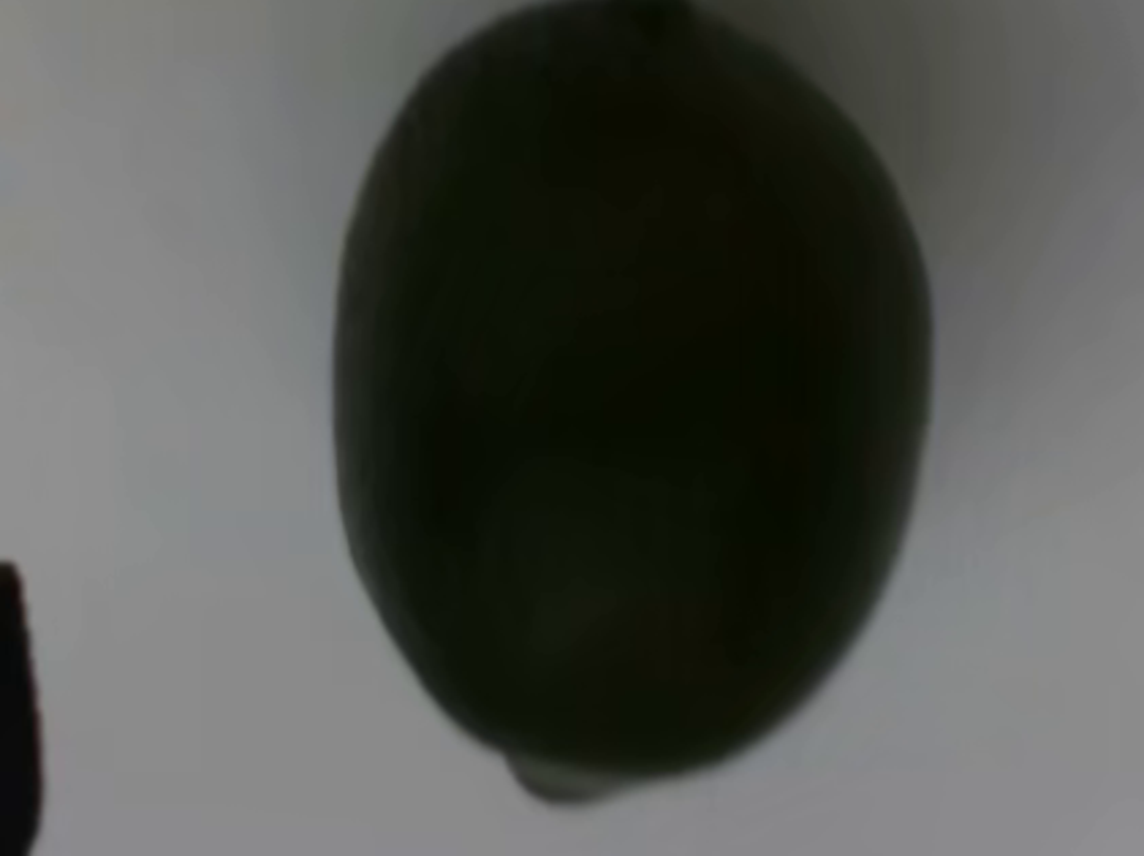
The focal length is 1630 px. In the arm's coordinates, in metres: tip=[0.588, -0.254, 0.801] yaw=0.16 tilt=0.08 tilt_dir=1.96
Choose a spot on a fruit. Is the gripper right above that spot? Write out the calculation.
Fruit: at (631, 400)
Spot straight below the gripper: (600, 476)
Gap right in the picture ~ 0.003 m
Gap up in the picture ~ 0.006 m
Picture right, in the arm's axes = (cos(yaw), sin(yaw)) = (cos(0.16), sin(0.16)) = (0.987, 0.159)
Picture up, in the arm's axes = (-sin(yaw), cos(yaw)) = (-0.159, 0.987)
Move = gap right * picture right + gap up * picture up = 0.003 * (0.987, 0.159) + 0.006 * (-0.159, 0.987) = (0.002, 0.006) m
Target = tip + move = (0.588, -0.254) + (0.002, 0.006) = (0.590, -0.248) m
Length of the move = sqrt(0.002**2 + 0.006**2) = 0.006 m
Lined up (within 0.02 m)? 0.006 < 0.02, so yes
